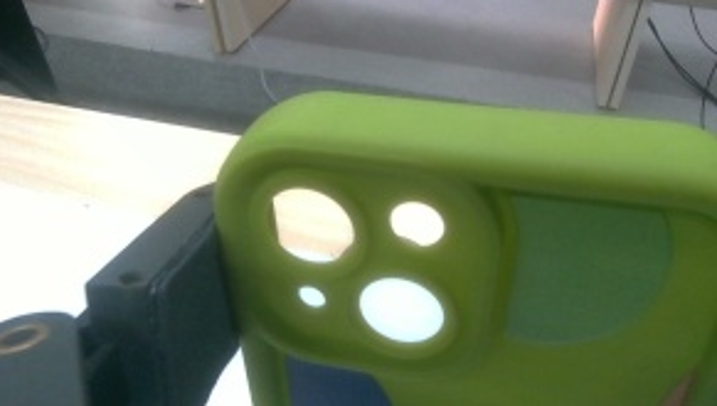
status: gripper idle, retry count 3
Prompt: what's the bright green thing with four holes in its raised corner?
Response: a phone case

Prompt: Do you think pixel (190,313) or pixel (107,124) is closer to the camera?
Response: pixel (190,313)

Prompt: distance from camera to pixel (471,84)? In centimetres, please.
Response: 155.5

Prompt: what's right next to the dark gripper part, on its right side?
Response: a green phone case

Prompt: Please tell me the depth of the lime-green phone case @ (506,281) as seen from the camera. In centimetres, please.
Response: 7.5

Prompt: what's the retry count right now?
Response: The retry count is 3.

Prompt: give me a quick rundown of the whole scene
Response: A lime-green phone case with camera cutouts fills much of the view, with a dark gripper part at the left against its edge. Behind it is a pale, brightly lit surface. Further back there's a grey floor with some light wood panels and a few cables.

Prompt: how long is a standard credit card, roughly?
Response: about 85.6 mm

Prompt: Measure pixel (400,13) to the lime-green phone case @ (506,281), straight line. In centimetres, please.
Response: 197.7

